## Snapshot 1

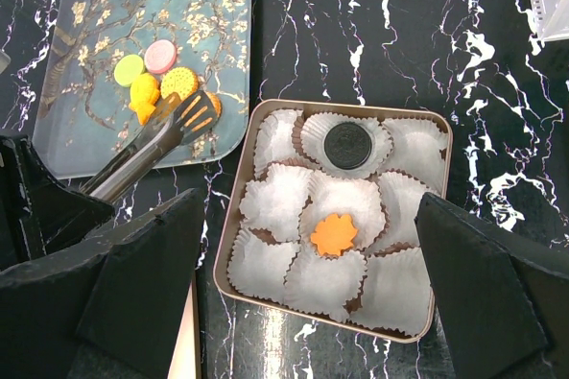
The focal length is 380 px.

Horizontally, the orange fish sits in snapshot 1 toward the left.
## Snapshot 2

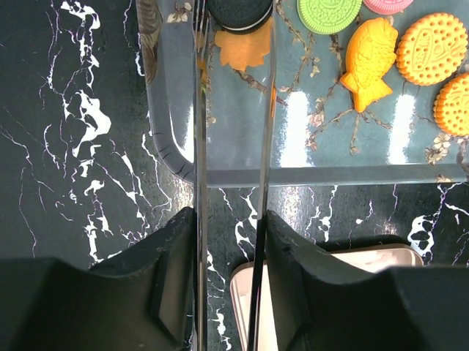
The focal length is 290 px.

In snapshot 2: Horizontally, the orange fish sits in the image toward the right.
